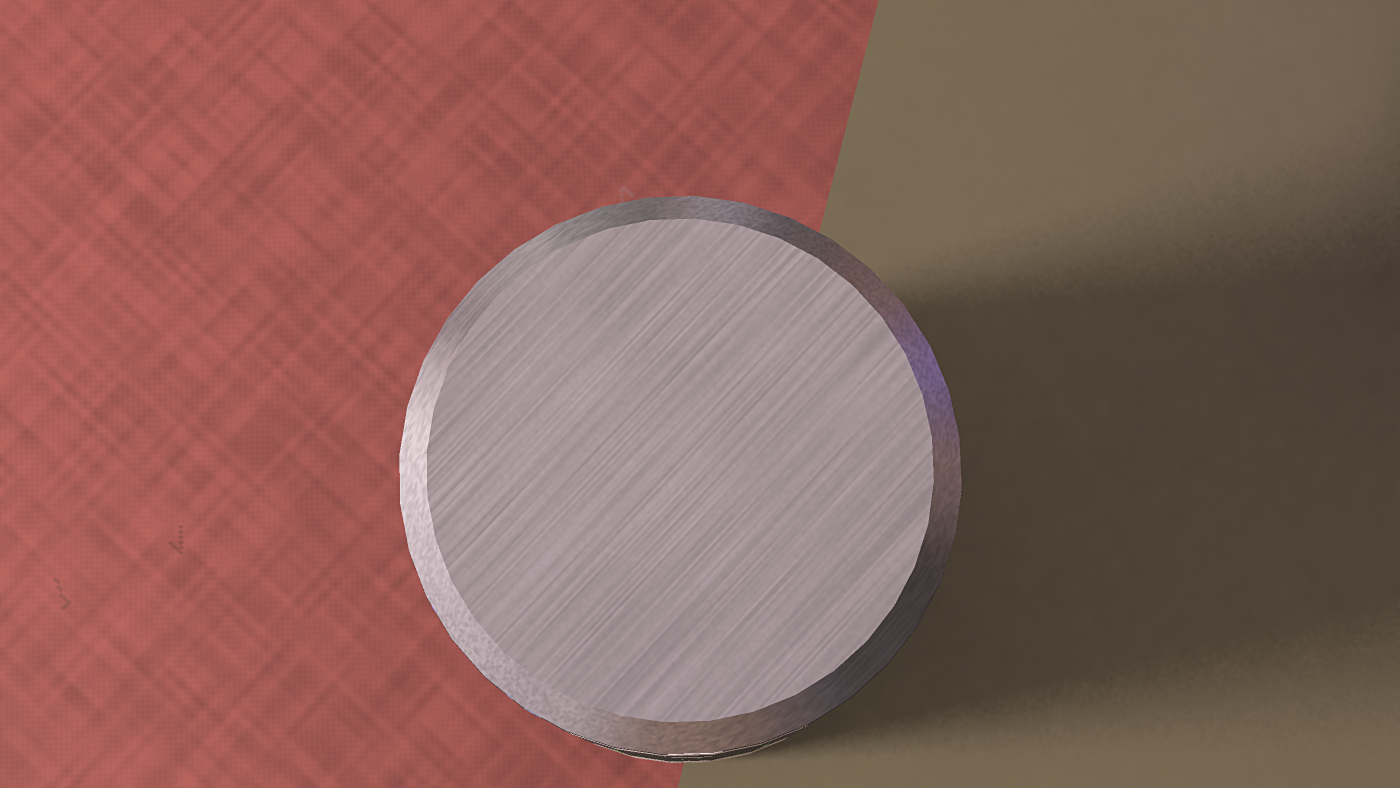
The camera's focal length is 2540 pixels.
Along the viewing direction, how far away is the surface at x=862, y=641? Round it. About 13 inches.
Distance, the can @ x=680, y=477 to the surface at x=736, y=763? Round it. About 5 inches.
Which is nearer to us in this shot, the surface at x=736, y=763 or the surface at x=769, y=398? The surface at x=769, y=398.
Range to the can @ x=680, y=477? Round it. About 13 inches.
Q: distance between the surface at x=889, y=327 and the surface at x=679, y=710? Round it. About 2 inches.
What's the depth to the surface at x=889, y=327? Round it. About 13 inches.
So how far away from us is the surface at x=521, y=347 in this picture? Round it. About 13 inches.
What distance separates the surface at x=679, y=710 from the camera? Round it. About 13 inches.
